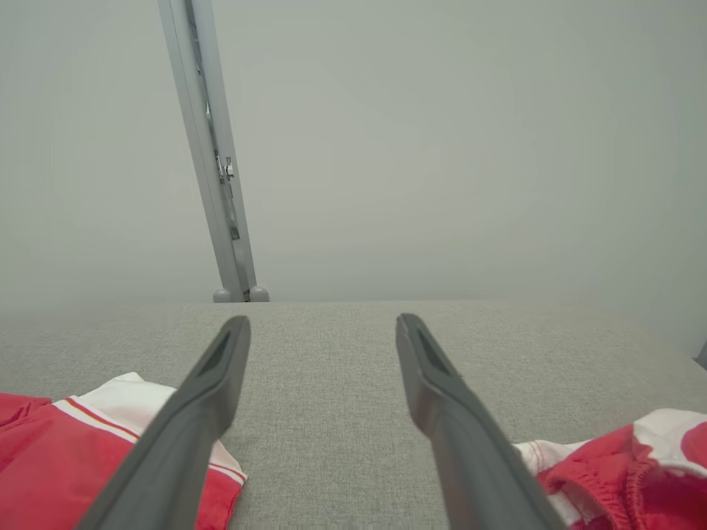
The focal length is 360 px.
- farther from lens, the point at <122, 139> or the point at <696, 461>: The point at <122, 139>.
- depth of the point at <294, 138>: 623 mm.
- point-to-point distance the point at <122, 139>–the point at <347, 227>: 425 mm.
